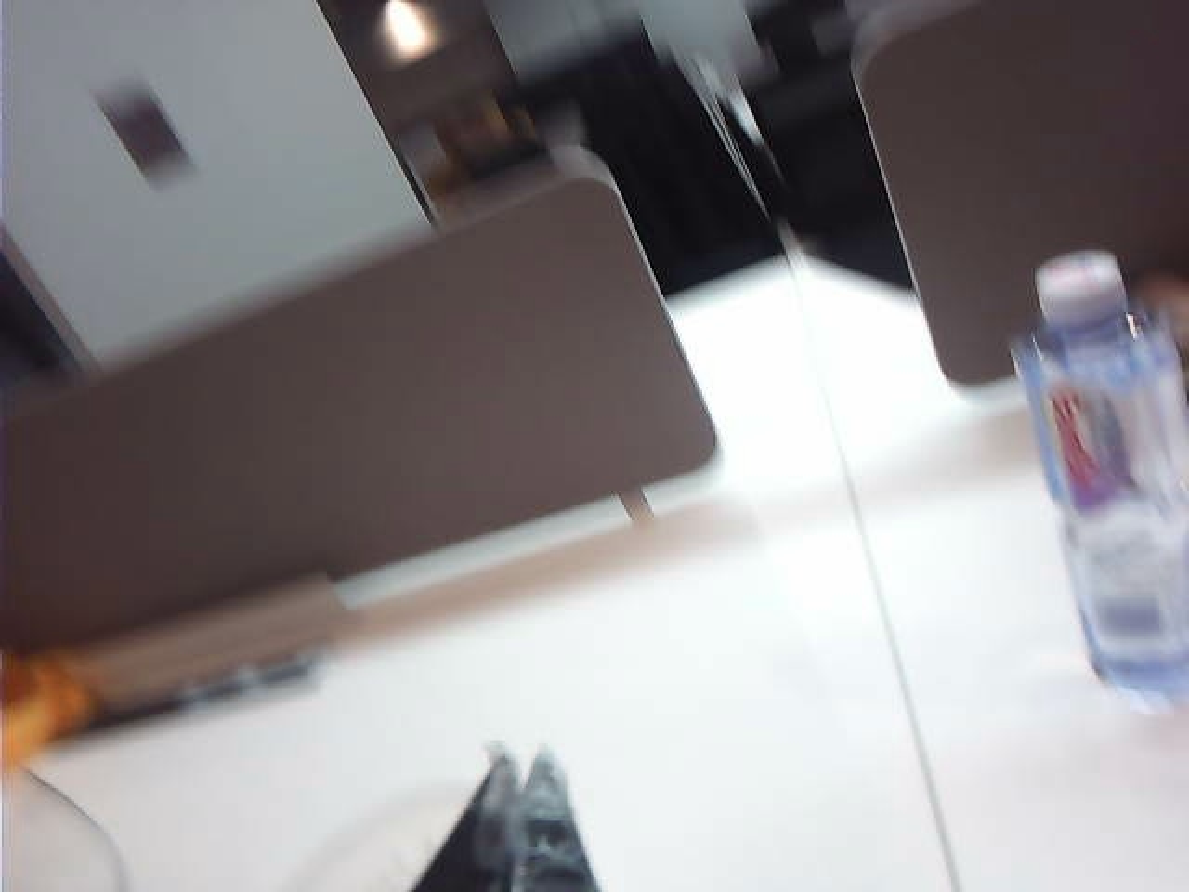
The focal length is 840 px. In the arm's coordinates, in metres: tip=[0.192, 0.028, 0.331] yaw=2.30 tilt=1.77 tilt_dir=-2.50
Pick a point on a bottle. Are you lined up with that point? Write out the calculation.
Bottle: at (1100, 370)
Spot straight below the gripper: below the picture
Error right in the picture ≈ 0.188 m
Error up in the picture ≈ 0.279 m
Picture right, in the arm's axes = (cos(yaw), sin(yaw)) = (cos(2.30), sin(2.30)) = (-0.666, 0.746)
Picture up, in the arm's axes = (-sin(yaw), cos(yaw)) = (-0.746, -0.666)
Move = error right × picture right + error up × picture up = 0.188 × (-0.666, 0.746) + 0.279 × (-0.746, -0.666) = (-0.333, -0.046) m
Goal = tip + move = (0.192, 0.028) + (-0.333, -0.046) = (-0.141, -0.018) m
Length of the move = √((-0.333)² + (-0.046)²) = 0.336 m
Lined up (within 0.02 m)? 0.336 ≥ 0.02, so no
